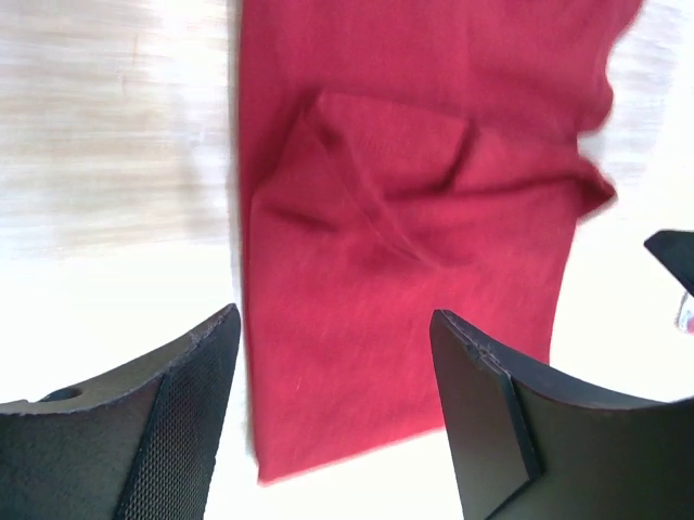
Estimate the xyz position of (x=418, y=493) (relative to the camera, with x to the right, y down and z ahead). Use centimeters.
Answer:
(5.4, 17.9, 32.6)

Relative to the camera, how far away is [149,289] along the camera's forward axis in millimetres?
194

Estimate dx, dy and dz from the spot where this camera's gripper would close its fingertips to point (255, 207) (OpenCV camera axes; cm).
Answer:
(-4.0, -4.4, 5.0)

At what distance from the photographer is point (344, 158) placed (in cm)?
20.4

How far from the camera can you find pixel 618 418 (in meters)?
0.05

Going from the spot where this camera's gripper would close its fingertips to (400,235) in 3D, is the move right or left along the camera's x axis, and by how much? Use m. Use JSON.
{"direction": "right", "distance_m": 0.032}

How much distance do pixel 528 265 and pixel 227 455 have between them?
22.2cm

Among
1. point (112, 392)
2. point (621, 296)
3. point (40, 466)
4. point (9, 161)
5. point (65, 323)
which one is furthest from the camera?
point (621, 296)

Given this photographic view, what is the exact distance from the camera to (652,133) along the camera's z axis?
1.085 feet

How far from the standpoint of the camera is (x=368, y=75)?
20.8 centimetres

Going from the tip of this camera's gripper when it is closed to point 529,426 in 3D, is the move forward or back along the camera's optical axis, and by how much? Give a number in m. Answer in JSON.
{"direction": "back", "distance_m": 0.076}

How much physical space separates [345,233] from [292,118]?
62 mm

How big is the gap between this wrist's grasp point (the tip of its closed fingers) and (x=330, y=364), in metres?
0.10

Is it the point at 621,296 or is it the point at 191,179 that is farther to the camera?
the point at 621,296

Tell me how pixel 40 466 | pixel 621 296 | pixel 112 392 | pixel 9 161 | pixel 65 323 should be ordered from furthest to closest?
1. pixel 621 296
2. pixel 65 323
3. pixel 9 161
4. pixel 112 392
5. pixel 40 466

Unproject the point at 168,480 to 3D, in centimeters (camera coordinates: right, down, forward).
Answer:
(-3.6, 4.4, 8.5)

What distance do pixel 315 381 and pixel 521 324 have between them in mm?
155

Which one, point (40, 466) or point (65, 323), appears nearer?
point (40, 466)

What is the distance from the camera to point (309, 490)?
0.900ft

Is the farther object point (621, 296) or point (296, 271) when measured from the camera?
point (621, 296)

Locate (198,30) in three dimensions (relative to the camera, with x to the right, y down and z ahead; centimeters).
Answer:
(-6.1, -9.6, 17.4)

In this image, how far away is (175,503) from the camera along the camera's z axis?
88mm

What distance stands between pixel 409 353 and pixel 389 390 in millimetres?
26

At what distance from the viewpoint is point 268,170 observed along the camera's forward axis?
0.652 feet

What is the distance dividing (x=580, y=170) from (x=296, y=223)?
0.20m

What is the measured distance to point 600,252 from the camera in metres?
0.34

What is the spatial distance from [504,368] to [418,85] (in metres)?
0.17
